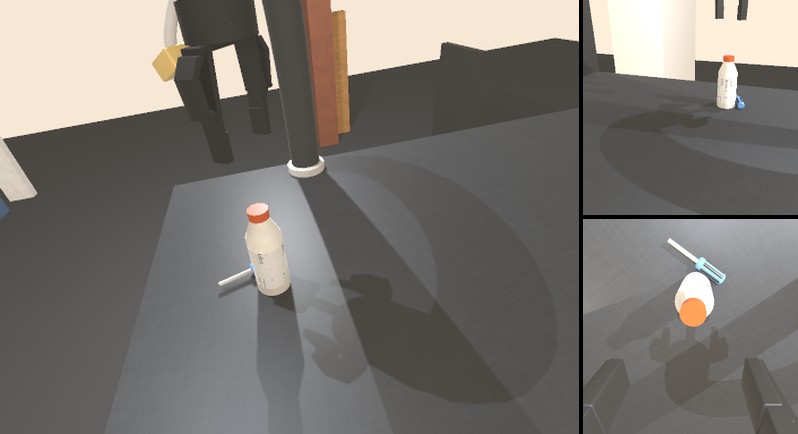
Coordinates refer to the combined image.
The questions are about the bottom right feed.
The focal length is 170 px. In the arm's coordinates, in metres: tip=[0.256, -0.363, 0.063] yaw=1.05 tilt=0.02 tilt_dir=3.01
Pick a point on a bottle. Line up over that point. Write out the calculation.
Bottle: pixel (694, 305)
Where the gripper would land: (692, 317)
Offset right in the image ≈ 0.003 m
Offset up in the image ≈ 0.013 m
Image right, in the arm's axes = (cos(yaw), sin(yaw)) = (cos(1.05), sin(1.05)) = (0.498, 0.867)
Image up, in the arm's axes = (-sin(yaw), cos(yaw)) = (-0.867, 0.498)
Move = offset right × image right + offset up × image up = 0.003 × (0.498, 0.867) + 0.013 × (-0.867, 0.498) = (-0.010, 0.009) m
Target = tip + move = (0.256, -0.363) + (-0.010, 0.009) = (0.246, -0.354) m
Length of the move = √((-0.010)² + 0.009²) = 0.013 m
Lined up before moving (within 0.02 m)? 0.013 < 0.02, so yes
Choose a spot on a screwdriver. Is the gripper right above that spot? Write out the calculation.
Screwdriver: pixel (702, 265)
Where the gripper would land: (692, 317)
Offset right in the image ≈ 0.013 m
Offset up in the image ≈ 0.042 m
Image right, in the arm's axes = (cos(yaw), sin(yaw)) = (cos(1.05), sin(1.05)) = (0.498, 0.867)
Image up, in the arm's axes = (-sin(yaw), cos(yaw)) = (-0.867, 0.498)
Move = offset right × image right + offset up × image up = 0.013 × (0.498, 0.867) + 0.042 × (-0.867, 0.498) = (-0.030, 0.032) m
Target = tip + move = (0.256, -0.363) + (-0.030, 0.032) = (0.226, -0.331) m
Length of the move = √((-0.030)² + 0.032²) = 0.044 m
Lined up (within 0.02 m)? 0.044 ≥ 0.02, so no
